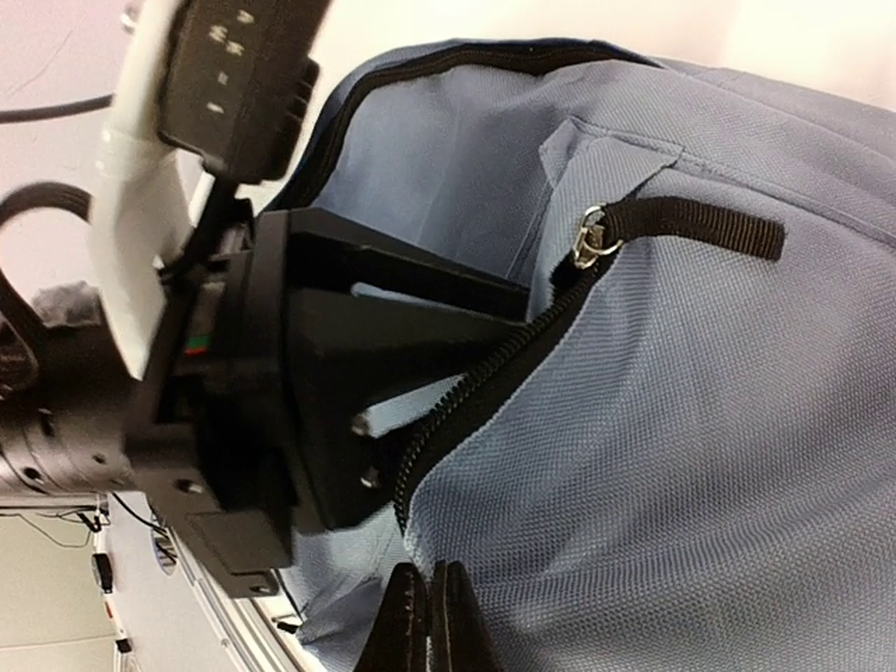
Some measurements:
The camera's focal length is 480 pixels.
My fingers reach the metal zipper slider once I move 4 cm to the right, 5 cm up and 6 cm forward.
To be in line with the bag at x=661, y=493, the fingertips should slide 5 cm to the right.
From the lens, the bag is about 10 cm away.
